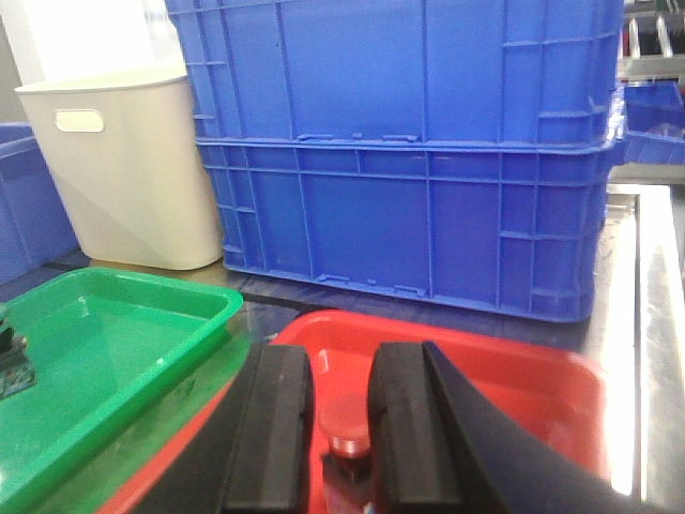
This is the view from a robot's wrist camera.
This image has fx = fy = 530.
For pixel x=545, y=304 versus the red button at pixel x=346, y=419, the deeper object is pixel x=545, y=304.
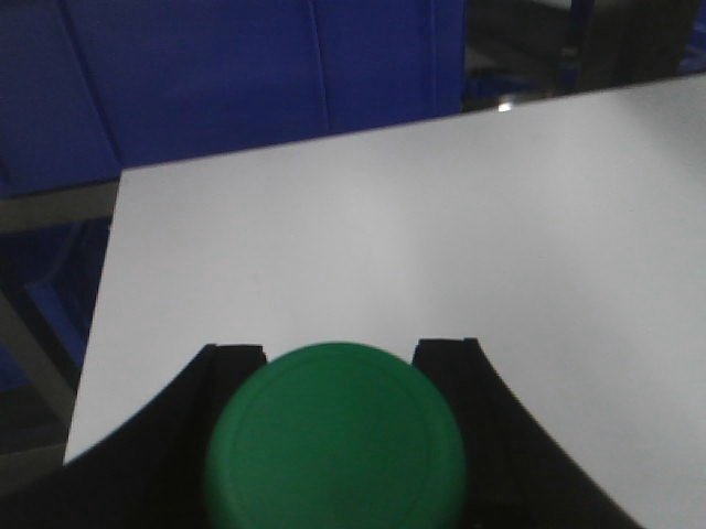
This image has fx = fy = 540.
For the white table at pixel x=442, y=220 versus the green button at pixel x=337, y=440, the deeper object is the white table.
